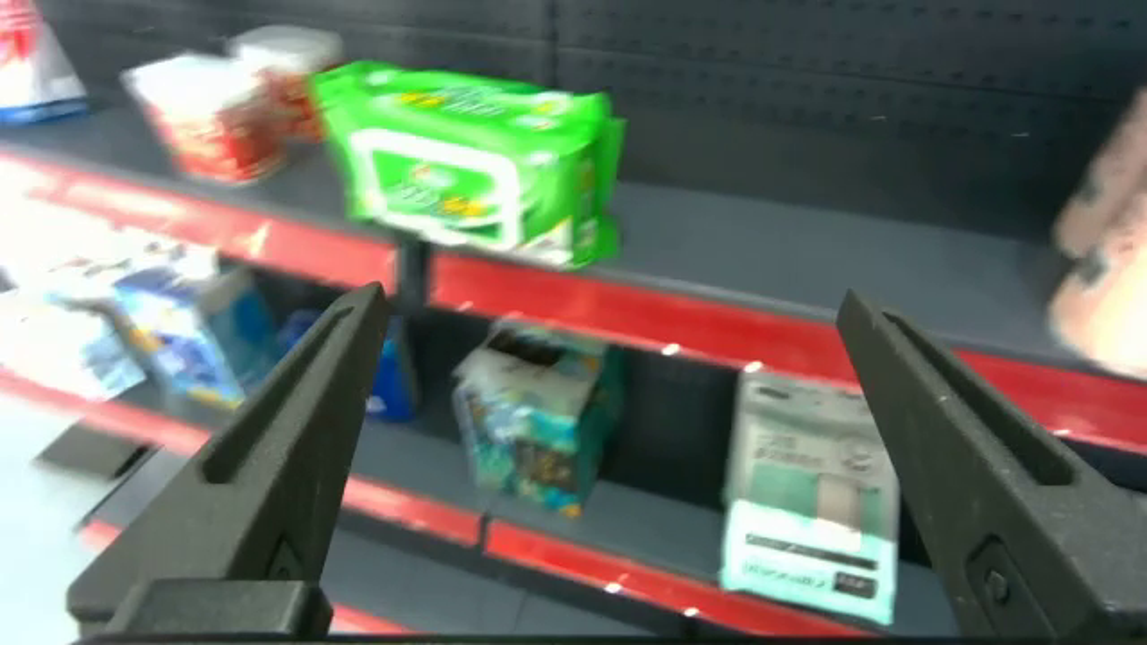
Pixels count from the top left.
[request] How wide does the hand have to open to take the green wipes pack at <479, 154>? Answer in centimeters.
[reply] 11.3
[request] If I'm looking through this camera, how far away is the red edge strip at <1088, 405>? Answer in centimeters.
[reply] 34.5
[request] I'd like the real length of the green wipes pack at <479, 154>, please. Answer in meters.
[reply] 0.190
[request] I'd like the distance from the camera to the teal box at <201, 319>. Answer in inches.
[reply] 28.4
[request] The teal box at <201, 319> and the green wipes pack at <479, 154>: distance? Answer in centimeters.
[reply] 54.4
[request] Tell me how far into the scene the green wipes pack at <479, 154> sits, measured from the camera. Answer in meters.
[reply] 0.358
